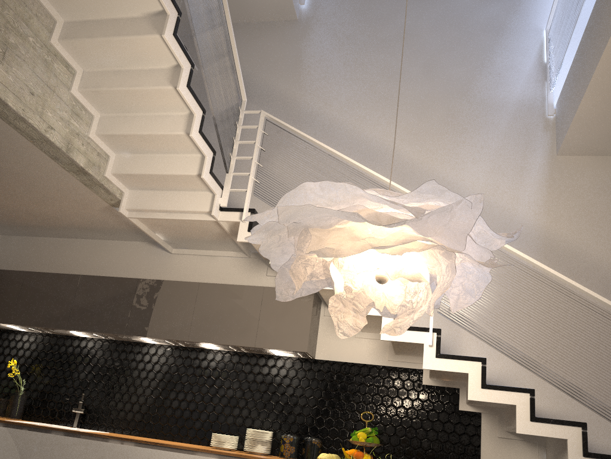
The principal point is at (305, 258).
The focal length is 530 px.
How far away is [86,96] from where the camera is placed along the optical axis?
3.80 metres

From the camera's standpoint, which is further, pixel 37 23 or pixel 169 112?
pixel 169 112

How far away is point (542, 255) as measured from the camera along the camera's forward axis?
14.8 feet

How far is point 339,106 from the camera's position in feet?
17.9

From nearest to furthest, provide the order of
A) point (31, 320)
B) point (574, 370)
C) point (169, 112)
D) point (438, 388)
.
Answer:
point (574, 370) < point (169, 112) < point (438, 388) < point (31, 320)

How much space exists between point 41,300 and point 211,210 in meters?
2.03

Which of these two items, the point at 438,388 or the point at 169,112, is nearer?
the point at 169,112

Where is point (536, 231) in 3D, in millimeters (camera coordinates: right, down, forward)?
(2004, -235, 4592)

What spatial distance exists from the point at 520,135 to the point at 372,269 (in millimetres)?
3634

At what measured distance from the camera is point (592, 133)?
14.5ft

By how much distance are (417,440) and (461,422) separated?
1.23 feet

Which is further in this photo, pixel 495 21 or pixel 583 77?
pixel 495 21

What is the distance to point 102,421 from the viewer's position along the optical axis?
479 centimetres

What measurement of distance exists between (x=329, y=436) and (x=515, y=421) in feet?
4.84

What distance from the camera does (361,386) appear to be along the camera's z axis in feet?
14.5

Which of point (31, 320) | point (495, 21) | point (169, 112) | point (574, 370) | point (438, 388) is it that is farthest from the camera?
point (495, 21)

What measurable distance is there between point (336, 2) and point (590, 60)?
10.0 ft

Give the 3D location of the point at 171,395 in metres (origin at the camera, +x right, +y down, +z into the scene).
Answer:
(-1.20, 1.23, 4.74)

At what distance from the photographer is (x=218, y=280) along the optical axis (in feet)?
16.6

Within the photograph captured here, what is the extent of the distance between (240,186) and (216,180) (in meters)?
1.23

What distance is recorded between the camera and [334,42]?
5.74 meters

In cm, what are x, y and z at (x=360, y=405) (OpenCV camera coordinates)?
(46, 122, 438)

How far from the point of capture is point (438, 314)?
14.8 ft
